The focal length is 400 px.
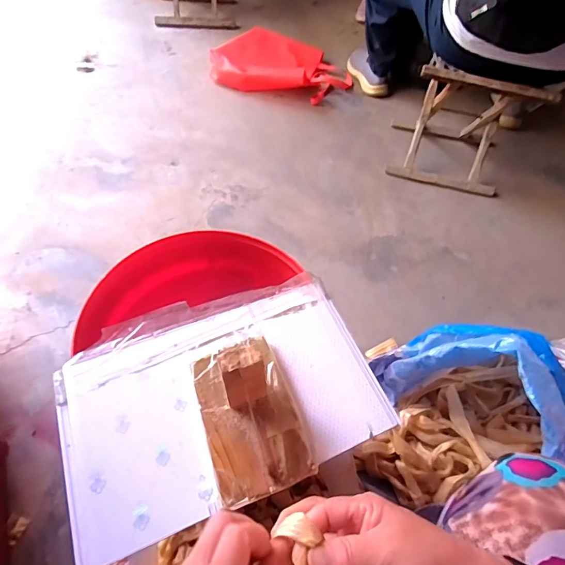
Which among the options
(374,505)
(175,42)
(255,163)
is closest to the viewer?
(374,505)

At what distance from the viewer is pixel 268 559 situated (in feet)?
0.912

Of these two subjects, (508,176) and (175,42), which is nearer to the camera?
(508,176)

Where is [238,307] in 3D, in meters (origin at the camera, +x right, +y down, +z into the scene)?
(-0.052, 0.029, 0.474)

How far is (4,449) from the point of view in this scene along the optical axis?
2.210ft

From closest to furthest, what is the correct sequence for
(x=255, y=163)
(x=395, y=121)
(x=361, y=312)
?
1. (x=361, y=312)
2. (x=255, y=163)
3. (x=395, y=121)

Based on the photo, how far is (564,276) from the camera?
0.974 meters

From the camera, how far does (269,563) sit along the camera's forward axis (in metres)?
0.275

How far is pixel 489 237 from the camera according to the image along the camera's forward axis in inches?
41.14

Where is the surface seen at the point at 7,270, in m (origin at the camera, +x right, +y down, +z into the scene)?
(-0.617, -0.027, 0.901)

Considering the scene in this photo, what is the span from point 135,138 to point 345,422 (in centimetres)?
108.8

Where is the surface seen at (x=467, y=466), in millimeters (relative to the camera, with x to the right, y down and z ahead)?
(303, 301, 657)

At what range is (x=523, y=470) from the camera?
350mm

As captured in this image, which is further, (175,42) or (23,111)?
(175,42)

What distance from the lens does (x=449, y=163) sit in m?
1.253

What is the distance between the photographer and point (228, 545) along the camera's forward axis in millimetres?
258

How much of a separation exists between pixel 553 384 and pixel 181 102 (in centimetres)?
125.8

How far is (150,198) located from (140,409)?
2.485ft

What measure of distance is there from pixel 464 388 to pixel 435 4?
851 mm

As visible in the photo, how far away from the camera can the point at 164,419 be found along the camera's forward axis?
1.298ft

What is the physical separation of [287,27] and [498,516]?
1870 mm

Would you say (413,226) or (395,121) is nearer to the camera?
(413,226)

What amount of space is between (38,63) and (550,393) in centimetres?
166.8
